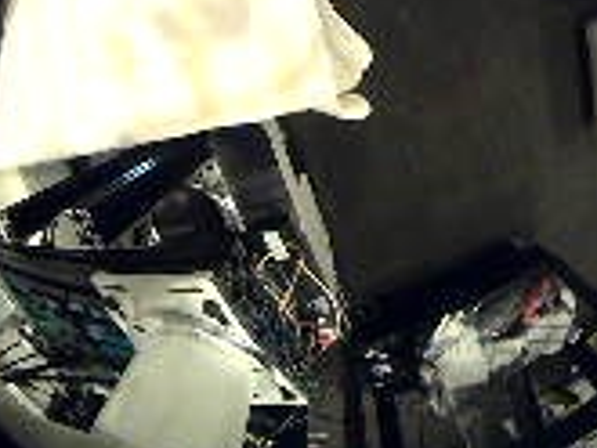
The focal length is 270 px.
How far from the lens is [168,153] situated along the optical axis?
0.43 m

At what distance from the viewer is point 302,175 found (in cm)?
77.0

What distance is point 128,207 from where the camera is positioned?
31.9cm

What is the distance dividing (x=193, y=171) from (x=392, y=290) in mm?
925

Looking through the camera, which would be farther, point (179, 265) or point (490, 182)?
point (490, 182)

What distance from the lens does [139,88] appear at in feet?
0.62

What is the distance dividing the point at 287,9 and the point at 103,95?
0.18 metres

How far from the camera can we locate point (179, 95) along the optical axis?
18.8 centimetres

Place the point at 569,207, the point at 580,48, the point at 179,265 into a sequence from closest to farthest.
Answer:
the point at 179,265 < the point at 580,48 < the point at 569,207

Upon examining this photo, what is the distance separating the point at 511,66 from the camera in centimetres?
61.1

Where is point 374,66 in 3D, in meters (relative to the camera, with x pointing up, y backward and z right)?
(0.433, -0.666, 0.216)

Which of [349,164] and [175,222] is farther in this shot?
[349,164]

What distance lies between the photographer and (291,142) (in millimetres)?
821

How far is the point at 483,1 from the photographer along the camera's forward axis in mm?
506

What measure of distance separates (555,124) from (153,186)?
119.8cm

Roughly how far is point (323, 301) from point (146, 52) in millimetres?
669

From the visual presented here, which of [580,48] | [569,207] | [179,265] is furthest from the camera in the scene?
[569,207]

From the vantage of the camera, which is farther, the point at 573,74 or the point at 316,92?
the point at 573,74

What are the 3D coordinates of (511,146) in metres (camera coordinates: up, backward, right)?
(0.189, -0.761, 0.732)

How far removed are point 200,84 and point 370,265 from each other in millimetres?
968

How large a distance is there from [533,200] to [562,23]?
698mm

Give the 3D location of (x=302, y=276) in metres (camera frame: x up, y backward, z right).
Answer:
(-0.124, -0.694, 0.007)

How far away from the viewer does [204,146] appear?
50.9 centimetres
